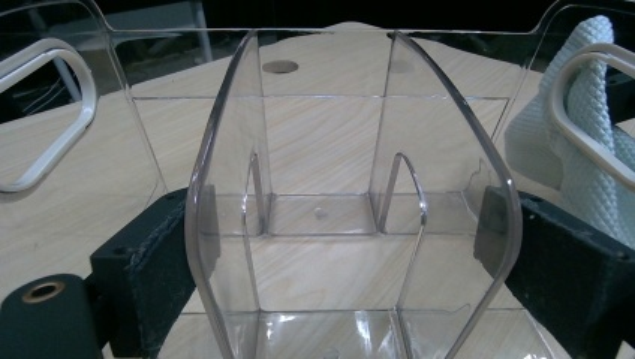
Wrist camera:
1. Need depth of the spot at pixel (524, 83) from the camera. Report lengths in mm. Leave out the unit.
205
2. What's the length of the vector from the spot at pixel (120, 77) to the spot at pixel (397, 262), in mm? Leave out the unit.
213
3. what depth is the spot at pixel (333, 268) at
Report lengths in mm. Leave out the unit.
209
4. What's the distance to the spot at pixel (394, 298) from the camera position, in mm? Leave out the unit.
194
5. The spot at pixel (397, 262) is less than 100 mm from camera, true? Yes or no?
no
